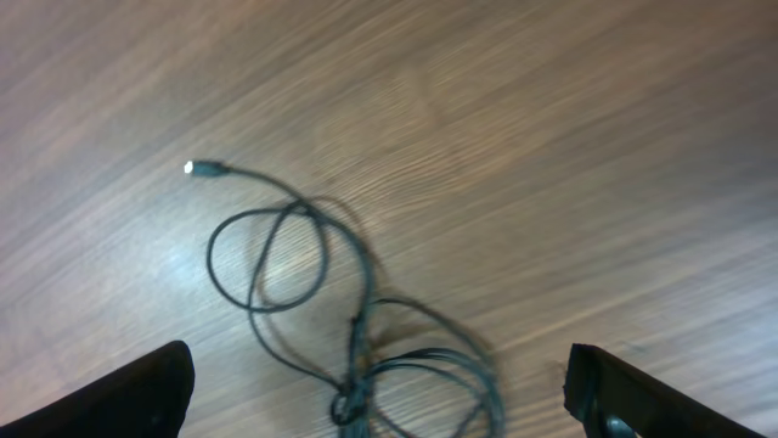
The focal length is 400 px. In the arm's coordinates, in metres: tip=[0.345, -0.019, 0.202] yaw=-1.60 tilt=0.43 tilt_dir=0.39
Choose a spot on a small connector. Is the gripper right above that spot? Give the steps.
Small connector: at (212, 169)
Spot straight below the gripper: (435, 253)
Error right in the picture ≈ -0.190 m
Error up in the picture ≈ 0.065 m
Picture right, in the arm's axes = (cos(yaw), sin(yaw)) = (cos(-1.60), sin(-1.60)) = (-0.029, -1.000)
Picture up, in the arm's axes = (-sin(yaw), cos(yaw)) = (1.000, -0.029)
Move = error right · picture right + error up · picture up = -0.190 · (-0.029, -1.000) + 0.065 · (1.000, -0.029) = (0.071, 0.188) m
New position = tip + move = (0.345, -0.019) + (0.071, 0.188) = (0.416, 0.169) m
Length of the move = √(0.071² + 0.188²) = 0.201 m
Lined up (within 0.02 m)? 0.201 ≥ 0.02, so no
